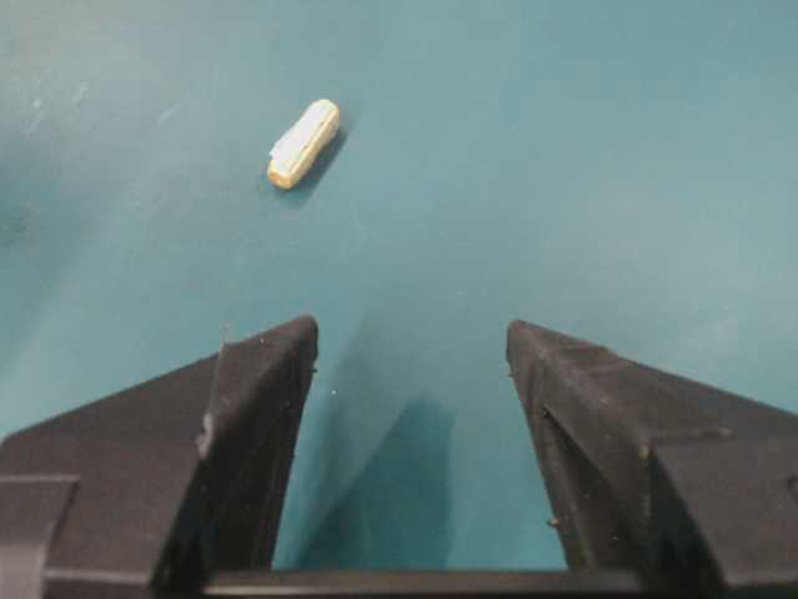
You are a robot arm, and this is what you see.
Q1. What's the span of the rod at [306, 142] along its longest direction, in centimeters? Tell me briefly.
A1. Somewhere around 2.5 centimeters.

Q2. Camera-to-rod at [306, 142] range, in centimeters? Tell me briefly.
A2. I'd estimate 18.9 centimeters.

